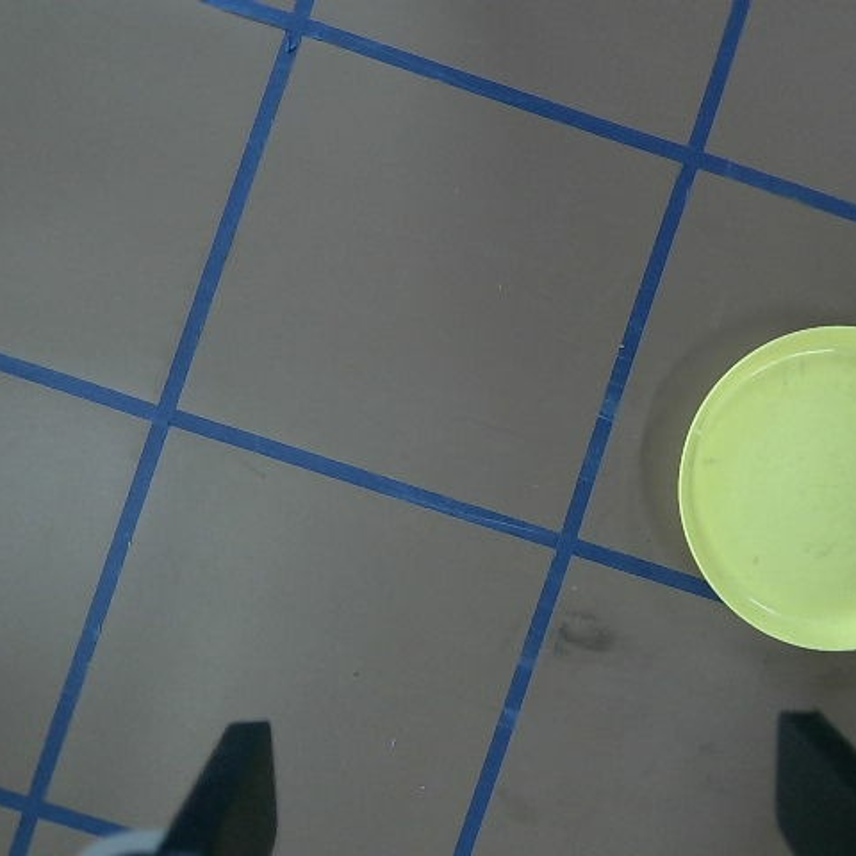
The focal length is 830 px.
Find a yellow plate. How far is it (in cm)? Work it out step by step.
Pixel: (839, 468)
Edge pixels: (838, 327), (838, 648)
Size in the image = 648 - 327 = 321 px
Actual size ≈ 18.4 cm
Distance = focal length * actual size / size in the image = 830 * 18.4 / 321 = 47.6 cm
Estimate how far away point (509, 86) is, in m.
0.477
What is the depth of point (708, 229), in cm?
48.1
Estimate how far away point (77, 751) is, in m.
0.472
